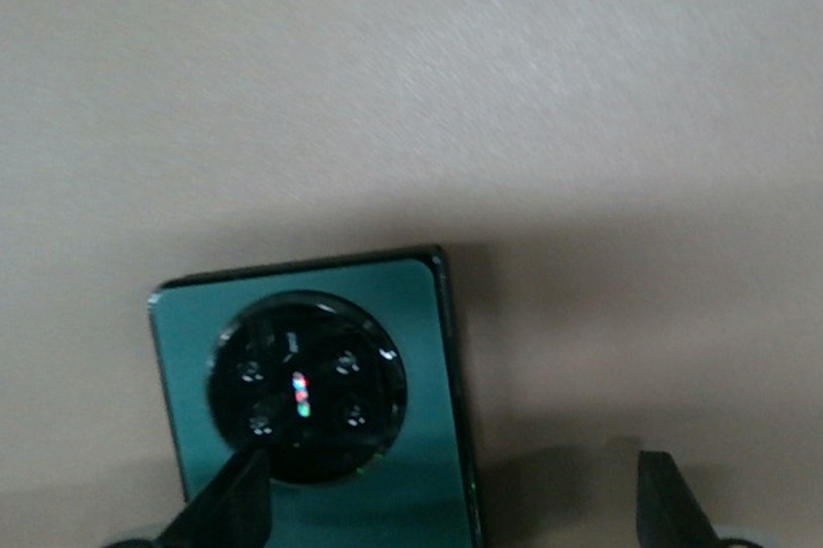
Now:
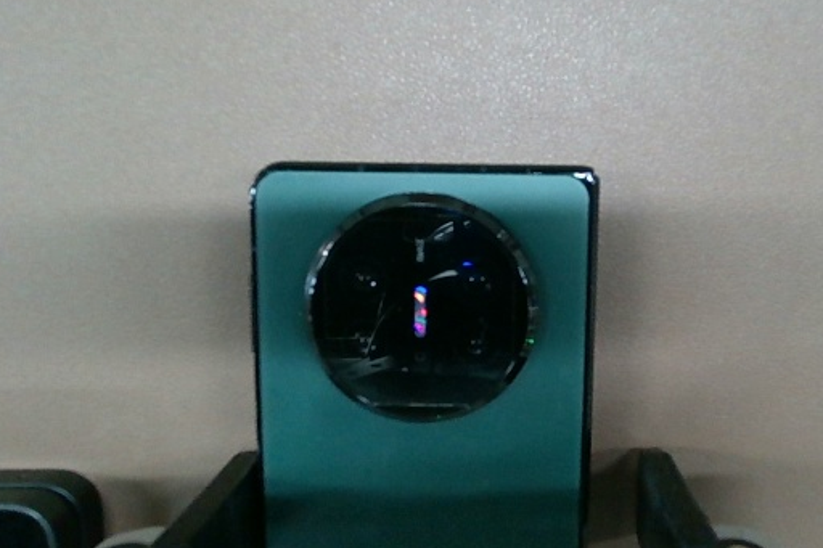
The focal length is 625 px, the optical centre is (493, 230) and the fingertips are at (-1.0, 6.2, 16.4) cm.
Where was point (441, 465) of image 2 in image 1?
[344, 522]
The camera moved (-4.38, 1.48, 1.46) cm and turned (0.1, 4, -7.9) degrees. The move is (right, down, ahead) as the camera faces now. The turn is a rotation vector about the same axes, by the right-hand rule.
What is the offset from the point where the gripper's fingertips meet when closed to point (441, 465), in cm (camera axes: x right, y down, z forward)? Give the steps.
Match in image 1: (344, 522)
Lens distortion: small
Corrected for the turn = (344, 522) rotated by (-0.1, -4, 7.9) degrees = (257, 503)
Parallax in x = 257 - 441 = -184 px
Pixels from centre = 257 - 493 = -236 px
Depth = (focal length * move right - pixels from centre * move ahead) / parallax = (625 * (-4.38) - (-236) * 1.46) / (-184) = (-2737.5 - (-344.56)) / (-184) = -2392.94 / (-184) = 13.0 cm
Right of the camera = (x - centre x) * depth / focal length = (441 - 493) * 13.0 / 625 = -1.1 cm
Down from the camera = (y - centre y) * depth / focal length = (465 - 230) * 13.0 / 625 = 4.9 cm
From the fingertips = (right, down, depth) - fingertips = (-1.1, 4.9, 13.0) - (-1.0, 6.2, 16.4) = (-0.1, -1.3, -3.4) cm
Between the fingers? maybe
